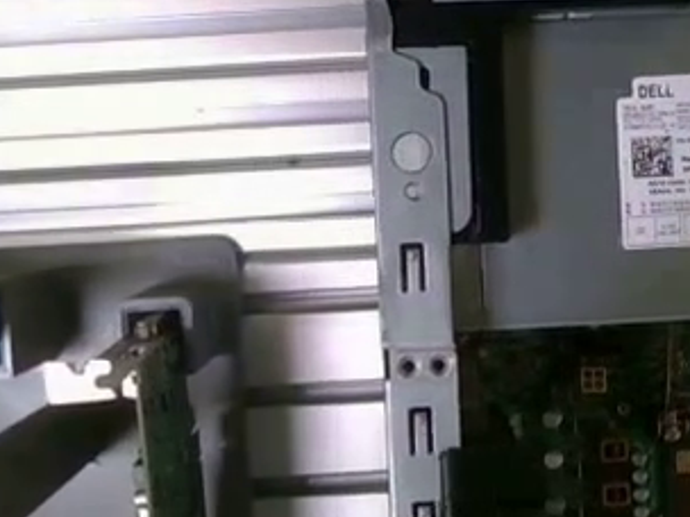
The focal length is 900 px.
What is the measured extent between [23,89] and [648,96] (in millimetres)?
272

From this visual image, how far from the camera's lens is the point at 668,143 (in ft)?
0.707

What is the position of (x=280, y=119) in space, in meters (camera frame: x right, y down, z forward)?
(-0.027, -0.059, 0.377)

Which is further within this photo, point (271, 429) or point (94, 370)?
point (271, 429)

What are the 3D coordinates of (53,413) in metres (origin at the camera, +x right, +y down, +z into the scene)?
(-0.112, 0.059, 0.358)

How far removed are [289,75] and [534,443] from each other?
0.182 m

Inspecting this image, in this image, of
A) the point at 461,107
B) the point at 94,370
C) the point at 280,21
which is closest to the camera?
the point at 461,107

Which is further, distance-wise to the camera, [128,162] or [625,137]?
[128,162]

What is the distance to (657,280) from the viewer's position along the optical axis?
218mm

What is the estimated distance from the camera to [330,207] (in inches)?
14.89

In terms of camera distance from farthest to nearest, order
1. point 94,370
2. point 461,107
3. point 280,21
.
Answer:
1. point 280,21
2. point 94,370
3. point 461,107

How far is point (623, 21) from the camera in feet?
0.702

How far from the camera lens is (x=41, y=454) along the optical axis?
33.5 centimetres

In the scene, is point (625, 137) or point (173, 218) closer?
point (625, 137)

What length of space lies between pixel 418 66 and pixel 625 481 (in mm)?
230

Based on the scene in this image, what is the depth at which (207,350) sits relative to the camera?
363mm

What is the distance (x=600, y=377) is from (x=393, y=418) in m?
0.169

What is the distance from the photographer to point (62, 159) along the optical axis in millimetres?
386

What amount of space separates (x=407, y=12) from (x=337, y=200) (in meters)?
0.175

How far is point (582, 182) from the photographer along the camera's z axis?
8.56 inches

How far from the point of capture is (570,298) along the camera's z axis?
0.220 metres

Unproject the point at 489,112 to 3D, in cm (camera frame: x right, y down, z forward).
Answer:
(3.4, -3.4, 20.7)

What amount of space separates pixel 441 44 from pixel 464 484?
102mm
